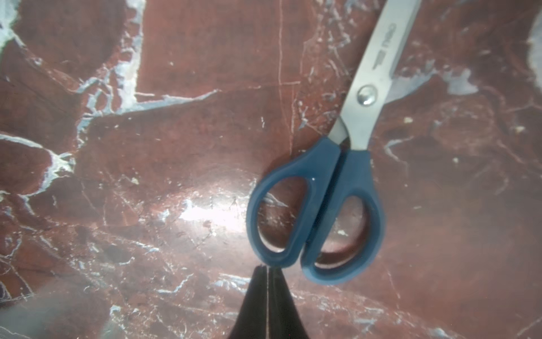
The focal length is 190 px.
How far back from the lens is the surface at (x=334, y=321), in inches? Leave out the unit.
4.9

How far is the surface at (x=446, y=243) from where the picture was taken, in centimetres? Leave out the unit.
9.7

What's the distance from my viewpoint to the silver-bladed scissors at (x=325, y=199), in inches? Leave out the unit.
3.7

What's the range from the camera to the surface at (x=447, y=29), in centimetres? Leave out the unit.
7.3

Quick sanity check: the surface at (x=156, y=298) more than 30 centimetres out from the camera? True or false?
false

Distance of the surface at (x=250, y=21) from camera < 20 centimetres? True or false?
true

